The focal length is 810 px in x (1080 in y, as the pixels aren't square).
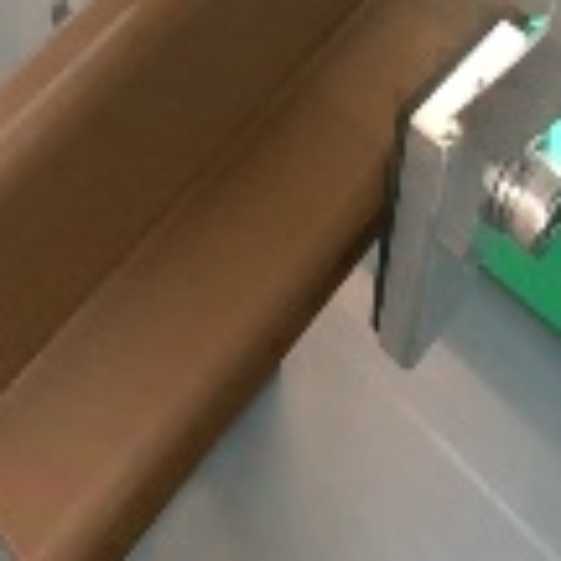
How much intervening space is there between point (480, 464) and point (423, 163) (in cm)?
21.3

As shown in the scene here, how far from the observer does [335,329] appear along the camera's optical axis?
33.7 cm

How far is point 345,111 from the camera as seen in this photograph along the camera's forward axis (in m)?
0.134

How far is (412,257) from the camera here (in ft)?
0.394

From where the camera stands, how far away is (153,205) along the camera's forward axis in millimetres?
124

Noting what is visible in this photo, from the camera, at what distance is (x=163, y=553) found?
0.961 feet

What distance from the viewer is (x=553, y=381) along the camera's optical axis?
12.68 inches

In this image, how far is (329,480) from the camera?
305mm

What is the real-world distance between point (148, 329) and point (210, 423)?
14 mm

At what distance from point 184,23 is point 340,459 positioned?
0.681ft

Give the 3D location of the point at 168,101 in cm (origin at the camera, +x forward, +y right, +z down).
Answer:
(12.2, -1.7, -2.0)

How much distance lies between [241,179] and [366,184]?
20 mm

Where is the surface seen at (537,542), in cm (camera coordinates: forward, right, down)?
(29.1, 9.3, 7.1)

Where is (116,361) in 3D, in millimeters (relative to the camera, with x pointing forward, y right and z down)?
(115, -23, 9)

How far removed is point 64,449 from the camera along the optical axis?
0.355 feet

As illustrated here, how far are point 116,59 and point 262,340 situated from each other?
36mm

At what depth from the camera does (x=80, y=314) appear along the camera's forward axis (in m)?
0.119

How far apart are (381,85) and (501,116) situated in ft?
0.111
